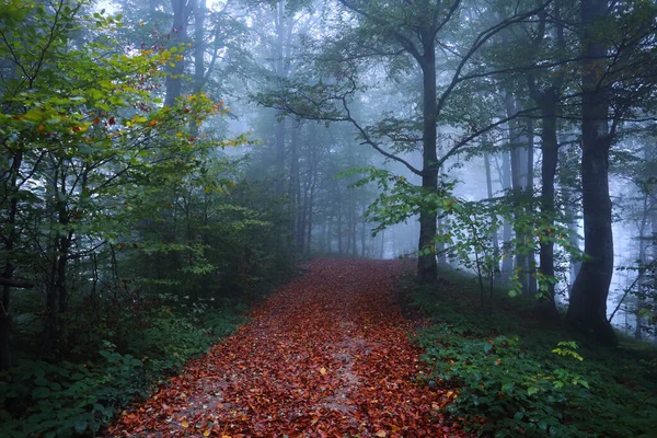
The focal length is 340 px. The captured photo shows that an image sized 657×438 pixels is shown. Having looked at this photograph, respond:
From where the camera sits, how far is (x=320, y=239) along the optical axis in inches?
1158

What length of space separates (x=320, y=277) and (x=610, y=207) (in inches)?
403

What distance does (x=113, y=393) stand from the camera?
4336mm

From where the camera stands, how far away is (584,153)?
928 centimetres

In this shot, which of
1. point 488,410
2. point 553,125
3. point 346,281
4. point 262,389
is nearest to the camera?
point 488,410

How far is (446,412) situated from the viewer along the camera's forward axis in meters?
4.14

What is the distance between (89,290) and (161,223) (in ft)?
9.05

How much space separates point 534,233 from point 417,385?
304 centimetres

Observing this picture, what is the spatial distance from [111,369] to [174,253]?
405 cm

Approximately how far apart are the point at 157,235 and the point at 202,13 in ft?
46.5

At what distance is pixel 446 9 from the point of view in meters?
10.7

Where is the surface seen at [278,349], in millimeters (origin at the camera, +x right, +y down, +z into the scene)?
(-1017, 2671, 6852)

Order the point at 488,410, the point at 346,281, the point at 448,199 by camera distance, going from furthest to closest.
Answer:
1. the point at 346,281
2. the point at 448,199
3. the point at 488,410

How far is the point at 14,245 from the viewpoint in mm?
4492

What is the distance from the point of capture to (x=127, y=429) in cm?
397

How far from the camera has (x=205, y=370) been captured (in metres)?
5.79

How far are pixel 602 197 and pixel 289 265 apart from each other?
1126cm

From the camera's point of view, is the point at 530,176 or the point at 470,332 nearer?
the point at 470,332

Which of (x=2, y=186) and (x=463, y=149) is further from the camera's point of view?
(x=463, y=149)

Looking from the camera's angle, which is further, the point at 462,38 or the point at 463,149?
the point at 462,38

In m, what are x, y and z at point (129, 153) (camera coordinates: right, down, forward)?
(-2.40, -0.79, 4.05)

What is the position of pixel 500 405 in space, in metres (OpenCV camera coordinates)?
(2.03, 2.20, 3.95)

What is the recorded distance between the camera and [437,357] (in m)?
5.65
